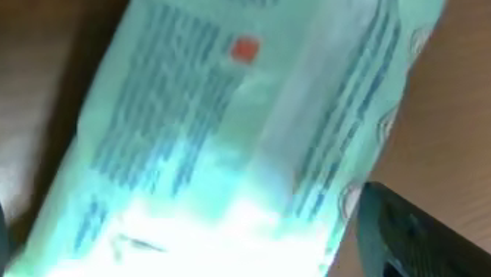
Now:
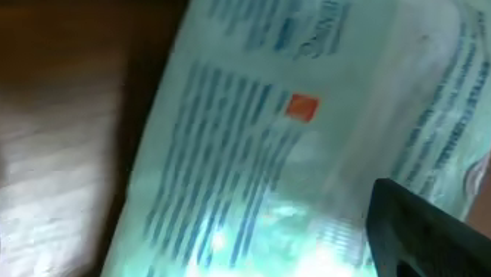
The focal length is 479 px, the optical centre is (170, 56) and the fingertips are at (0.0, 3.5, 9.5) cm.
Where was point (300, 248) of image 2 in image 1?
[235, 186]
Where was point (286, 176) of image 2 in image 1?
[230, 113]
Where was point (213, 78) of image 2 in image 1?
[173, 15]
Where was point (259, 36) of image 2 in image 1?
out of view
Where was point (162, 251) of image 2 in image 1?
[111, 178]
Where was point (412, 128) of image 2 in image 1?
[338, 77]
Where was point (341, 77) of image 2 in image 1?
[280, 26]
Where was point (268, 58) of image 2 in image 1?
[221, 2]
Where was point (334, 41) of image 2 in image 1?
out of view
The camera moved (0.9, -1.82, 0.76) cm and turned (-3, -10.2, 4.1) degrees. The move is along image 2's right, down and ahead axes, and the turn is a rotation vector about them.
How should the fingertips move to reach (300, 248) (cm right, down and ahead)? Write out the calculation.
In image 1: (235, 186)
Lens distortion: small
Corrected for the turn = (235, 186) rotated by (3, 10.2, -4.1) degrees = (332, 156)
Shift in y = 156 − 248 = -92 px
Pixels from centre = 156 − 56 = 100 px
Depth = (focal length × move down − pixels from centre × move ahead) ÷ shift = (479 × (-1.82) − 100 × 0.76) ÷ (-92) = (-871.78 − 76) ÷ (-92) = -947.78 ÷ (-92) = 10.3 cm
Right of the camera = (x − centre x) × depth ÷ focal length = (300 − 170) × 10.3 ÷ 479 = 2.8 cm
Down from the camera = (y − centre y) × depth ÷ focal length = (248 − 56) × 10.3 ÷ 479 = 4.1 cm
From the fingertips = (right, down, depth) − fingertips = (2.8, 4.1, 10.3) − (0.0, 3.5, 9.5) = (2.8, 0.6, 0.8) cm
Between the fingers? maybe
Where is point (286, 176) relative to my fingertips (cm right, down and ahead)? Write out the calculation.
In image 1: (230, 113)
Lens distortion: small
Corrected for the turn = (230, 113) rotated by (3, 10.2, -4.1) degrees = (322, 82)
Shift in y = 82 − 176 = -94 px
Pixels from centre = 82 − 56 = 26 px
Depth = (focal length × move down − pixels from centre × move ahead) ÷ shift = (479 × (-1.82) − 26 × 0.76) ÷ (-94) = (-871.78 − 19.76) ÷ (-94) = -891.54 ÷ (-94) = 9.5 cm
Right of the camera = (x − centre x) × depth ÷ focal length = (286 − 170) × 9.5 ÷ 479 = 2.3 cm
Down from the camera = (y − centre y) × depth ÷ focal length = (176 − 56) × 9.5 ÷ 479 = 2.4 cm
From the fingertips = (right, down, depth) − fingertips = (2.3, 2.4, 9.5) − (0.0, 3.5, 9.5) = (2.3, -1.1, 0.0) cm
Between the fingers? maybe
